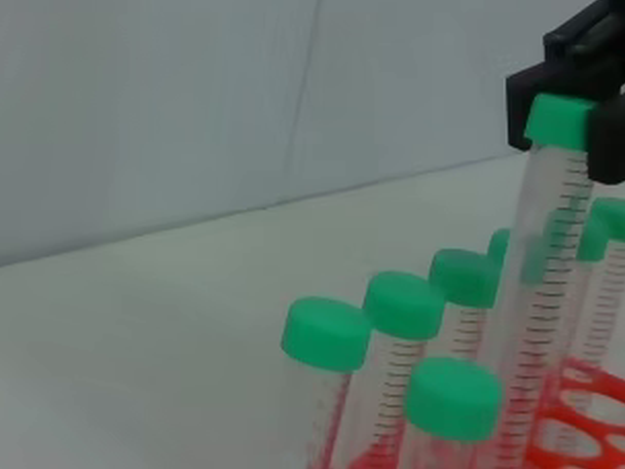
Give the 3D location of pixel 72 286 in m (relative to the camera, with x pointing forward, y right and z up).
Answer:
(0.575, -0.111, -0.025)

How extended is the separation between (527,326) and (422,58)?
1.591 ft

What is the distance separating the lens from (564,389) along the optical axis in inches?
17.74

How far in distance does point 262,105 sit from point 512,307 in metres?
0.377

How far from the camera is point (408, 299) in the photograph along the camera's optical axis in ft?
1.079

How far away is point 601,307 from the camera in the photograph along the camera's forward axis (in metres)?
0.451

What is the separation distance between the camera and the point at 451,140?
87.3 cm

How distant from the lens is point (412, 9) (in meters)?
0.773

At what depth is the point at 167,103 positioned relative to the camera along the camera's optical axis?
63.3 centimetres

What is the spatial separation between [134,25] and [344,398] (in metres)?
0.331

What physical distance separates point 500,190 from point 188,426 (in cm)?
44.2

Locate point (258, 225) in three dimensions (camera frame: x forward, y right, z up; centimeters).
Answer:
(70.7, -3.0, 0.5)

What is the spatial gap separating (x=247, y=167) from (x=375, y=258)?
88mm

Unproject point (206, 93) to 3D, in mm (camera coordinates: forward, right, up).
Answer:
(653, -55, 74)

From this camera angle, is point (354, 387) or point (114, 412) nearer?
point (354, 387)

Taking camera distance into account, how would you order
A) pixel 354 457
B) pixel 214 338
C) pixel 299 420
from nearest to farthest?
pixel 299 420 < pixel 354 457 < pixel 214 338

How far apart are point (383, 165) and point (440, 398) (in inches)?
21.51

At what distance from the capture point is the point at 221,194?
697 millimetres

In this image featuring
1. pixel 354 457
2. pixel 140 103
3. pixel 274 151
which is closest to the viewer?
pixel 354 457

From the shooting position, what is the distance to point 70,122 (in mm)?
584

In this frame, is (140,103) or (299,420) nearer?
(299,420)

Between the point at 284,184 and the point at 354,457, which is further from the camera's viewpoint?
the point at 284,184

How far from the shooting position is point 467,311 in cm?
36.1
